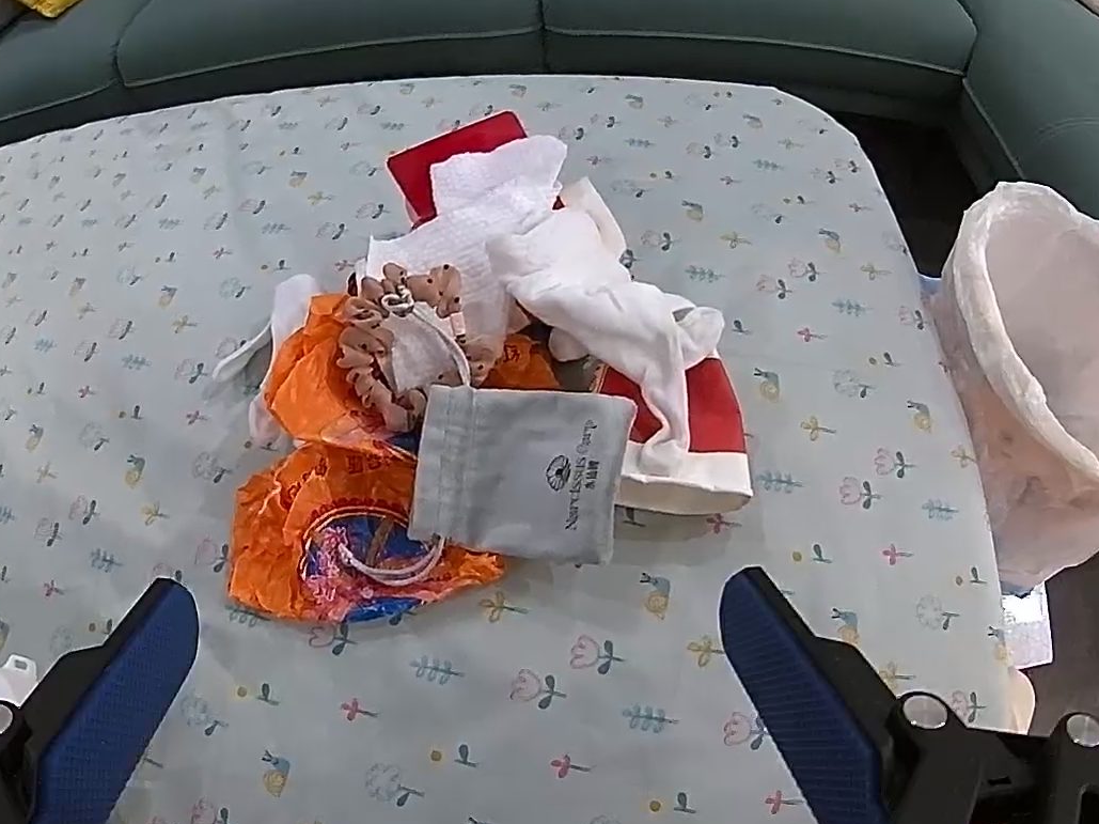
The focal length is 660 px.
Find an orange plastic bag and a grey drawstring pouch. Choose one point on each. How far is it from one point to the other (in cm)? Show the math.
Orange plastic bag: at (318, 519), depth ~ 29.0 cm
Grey drawstring pouch: at (514, 470), depth ~ 28.8 cm
Offset in the image plane ~ 9.1 cm
Depth offset = 29.0 - 28.8 = 0.2 cm
Total distance = sqrt(offset in the image plane**2 + depth offset**2) = sqrt(9.1**2 + 0.2**2) = 9.1 cm
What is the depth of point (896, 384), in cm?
31.3
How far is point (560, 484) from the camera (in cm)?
27.7
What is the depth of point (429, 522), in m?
0.278
